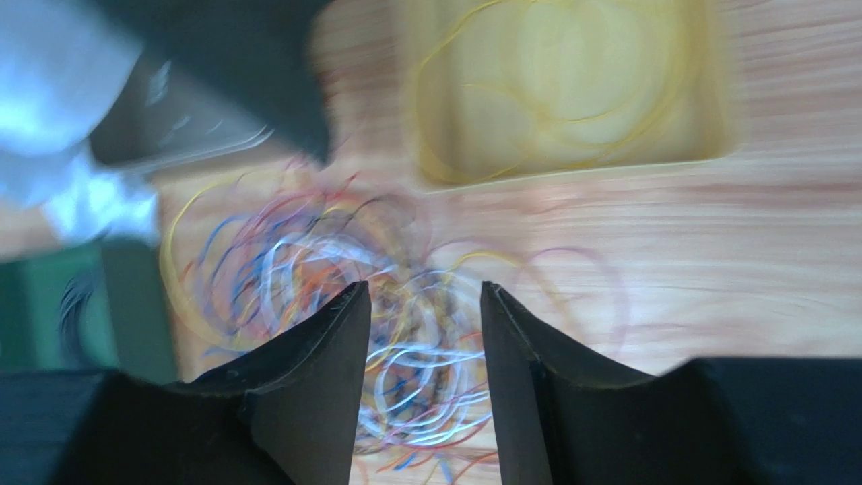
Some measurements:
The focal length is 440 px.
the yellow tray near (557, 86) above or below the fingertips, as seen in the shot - Above
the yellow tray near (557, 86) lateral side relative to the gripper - Right
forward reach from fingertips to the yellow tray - 8 inches
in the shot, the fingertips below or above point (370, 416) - Above
